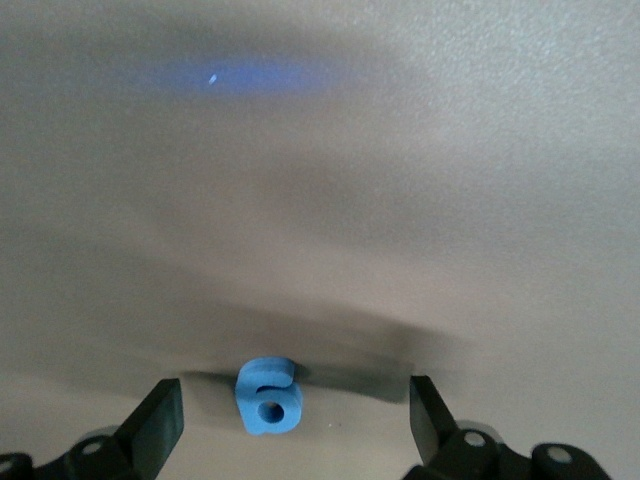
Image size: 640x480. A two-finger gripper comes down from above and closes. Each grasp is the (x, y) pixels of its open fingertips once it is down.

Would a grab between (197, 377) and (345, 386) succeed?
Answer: Yes

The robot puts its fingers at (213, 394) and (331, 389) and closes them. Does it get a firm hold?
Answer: Yes

